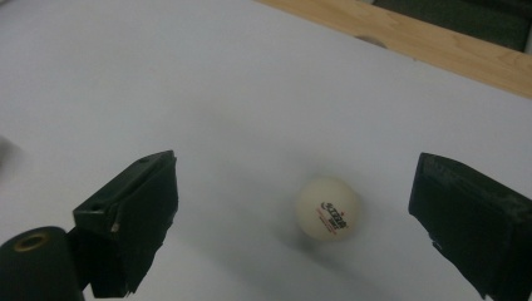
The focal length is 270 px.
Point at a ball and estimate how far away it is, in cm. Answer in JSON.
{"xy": [328, 201], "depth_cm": 15.8}
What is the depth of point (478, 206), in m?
0.065
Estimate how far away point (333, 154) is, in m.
0.218
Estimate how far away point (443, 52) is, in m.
0.308
